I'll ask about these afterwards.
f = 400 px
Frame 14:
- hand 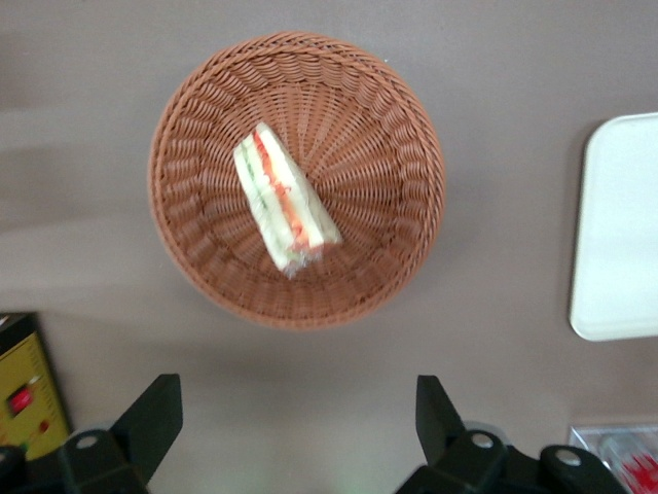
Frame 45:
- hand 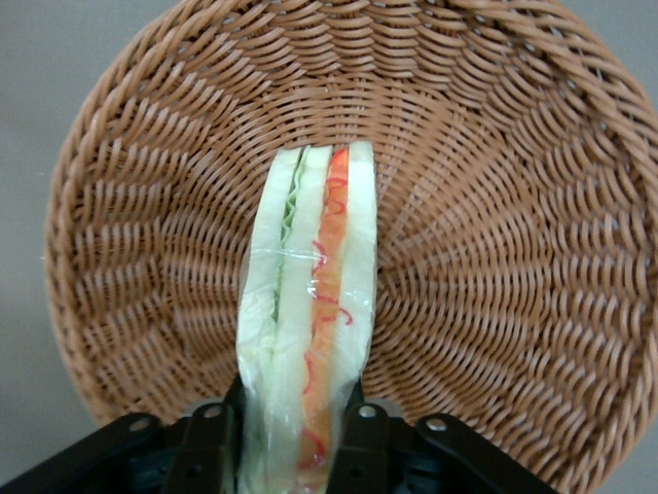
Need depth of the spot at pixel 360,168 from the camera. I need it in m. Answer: 0.168
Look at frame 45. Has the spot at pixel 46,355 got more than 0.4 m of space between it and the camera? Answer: No.
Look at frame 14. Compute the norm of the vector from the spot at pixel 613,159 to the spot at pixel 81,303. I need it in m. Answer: 0.642
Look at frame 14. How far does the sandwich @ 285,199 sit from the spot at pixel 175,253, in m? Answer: 0.147
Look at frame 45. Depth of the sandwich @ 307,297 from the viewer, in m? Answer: 0.142
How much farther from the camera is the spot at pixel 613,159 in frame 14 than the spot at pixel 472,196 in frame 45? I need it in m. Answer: 0.224
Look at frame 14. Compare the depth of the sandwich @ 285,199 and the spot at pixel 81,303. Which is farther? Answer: spot at pixel 81,303
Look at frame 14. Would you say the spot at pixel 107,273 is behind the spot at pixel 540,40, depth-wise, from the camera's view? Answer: Yes.
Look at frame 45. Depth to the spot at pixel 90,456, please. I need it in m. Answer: 0.097
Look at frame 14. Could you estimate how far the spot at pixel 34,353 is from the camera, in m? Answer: 0.492
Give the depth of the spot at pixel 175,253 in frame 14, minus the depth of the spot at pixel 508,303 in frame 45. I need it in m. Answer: 0.204
